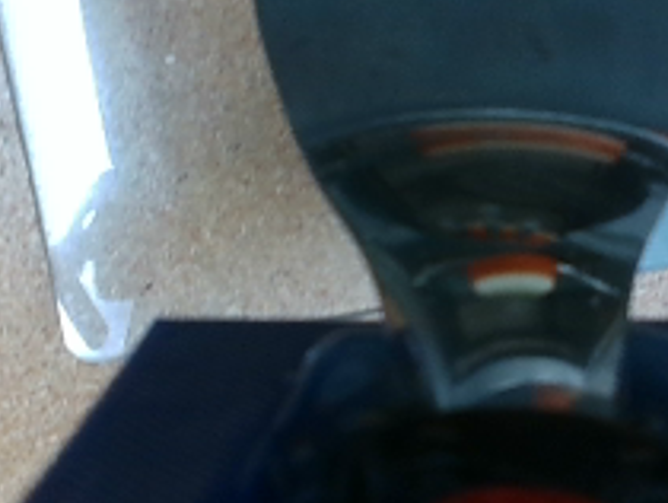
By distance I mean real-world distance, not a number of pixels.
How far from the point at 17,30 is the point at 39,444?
106mm

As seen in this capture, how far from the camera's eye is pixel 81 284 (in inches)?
10.02

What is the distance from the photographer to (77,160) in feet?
0.815

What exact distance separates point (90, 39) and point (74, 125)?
2.1cm

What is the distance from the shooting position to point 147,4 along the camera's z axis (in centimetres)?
24.1

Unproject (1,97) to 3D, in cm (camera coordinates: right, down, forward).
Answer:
(-8.1, -3.8, 24.5)

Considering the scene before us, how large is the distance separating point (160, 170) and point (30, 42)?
0.043m

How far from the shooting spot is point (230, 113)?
9.71 inches

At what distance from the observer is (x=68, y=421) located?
0.261m

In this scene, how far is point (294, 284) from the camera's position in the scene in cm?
25.5

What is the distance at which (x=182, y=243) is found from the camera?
25.3 cm

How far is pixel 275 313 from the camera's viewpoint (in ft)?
0.842

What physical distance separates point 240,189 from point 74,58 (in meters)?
0.051

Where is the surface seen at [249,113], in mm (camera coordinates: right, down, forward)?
(-21, -35, 247)

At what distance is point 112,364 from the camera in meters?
0.259

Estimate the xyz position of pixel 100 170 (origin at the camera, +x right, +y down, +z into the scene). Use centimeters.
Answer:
(-5.8, -2.0, 24.9)

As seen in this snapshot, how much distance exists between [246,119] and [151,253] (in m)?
0.042
